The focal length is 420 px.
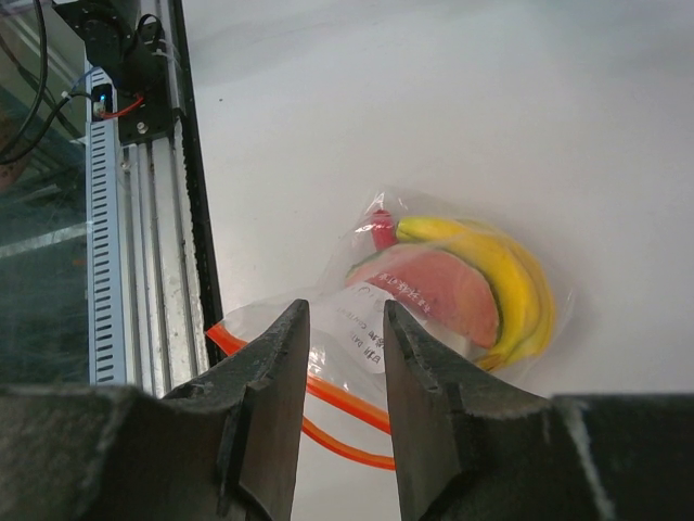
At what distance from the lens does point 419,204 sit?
47.5 cm

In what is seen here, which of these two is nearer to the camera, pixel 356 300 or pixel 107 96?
pixel 356 300

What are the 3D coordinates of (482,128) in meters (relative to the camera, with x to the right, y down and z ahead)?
(0.156, -0.156, 0.500)

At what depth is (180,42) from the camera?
600mm

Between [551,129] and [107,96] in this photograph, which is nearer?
[551,129]

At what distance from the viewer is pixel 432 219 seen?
0.385 m

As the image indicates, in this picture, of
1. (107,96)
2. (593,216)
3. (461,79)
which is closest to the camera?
(593,216)

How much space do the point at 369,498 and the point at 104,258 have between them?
0.389 metres

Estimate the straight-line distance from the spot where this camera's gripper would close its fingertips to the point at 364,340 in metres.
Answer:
0.138

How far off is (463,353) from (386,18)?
0.461 m

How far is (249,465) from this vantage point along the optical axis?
5.6 centimetres

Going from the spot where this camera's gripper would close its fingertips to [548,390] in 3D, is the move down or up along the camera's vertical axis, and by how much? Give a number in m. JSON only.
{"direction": "down", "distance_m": 0.106}

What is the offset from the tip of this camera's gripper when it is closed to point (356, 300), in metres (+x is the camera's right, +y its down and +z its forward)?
(0.006, 0.011, 0.145)

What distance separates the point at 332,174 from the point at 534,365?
297mm

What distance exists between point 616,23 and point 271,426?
0.667m

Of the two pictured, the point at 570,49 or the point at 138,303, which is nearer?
the point at 138,303

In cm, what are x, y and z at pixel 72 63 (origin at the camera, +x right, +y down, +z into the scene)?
(-40.2, -28.4, 60.6)

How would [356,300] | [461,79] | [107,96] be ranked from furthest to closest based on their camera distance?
1. [107,96]
2. [461,79]
3. [356,300]

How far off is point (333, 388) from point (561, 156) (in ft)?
1.257

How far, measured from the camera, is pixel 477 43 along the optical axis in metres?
0.543

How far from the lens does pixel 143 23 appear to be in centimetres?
60.3

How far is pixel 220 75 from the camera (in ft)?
1.870

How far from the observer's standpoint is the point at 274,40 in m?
0.580

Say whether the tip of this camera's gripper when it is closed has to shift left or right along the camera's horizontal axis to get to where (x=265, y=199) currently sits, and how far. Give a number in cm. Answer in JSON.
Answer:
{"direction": "left", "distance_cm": 9.8}

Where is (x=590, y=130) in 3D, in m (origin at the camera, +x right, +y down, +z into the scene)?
(0.277, -0.149, 0.485)

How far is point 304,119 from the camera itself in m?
0.531

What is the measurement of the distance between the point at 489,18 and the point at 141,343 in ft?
1.922
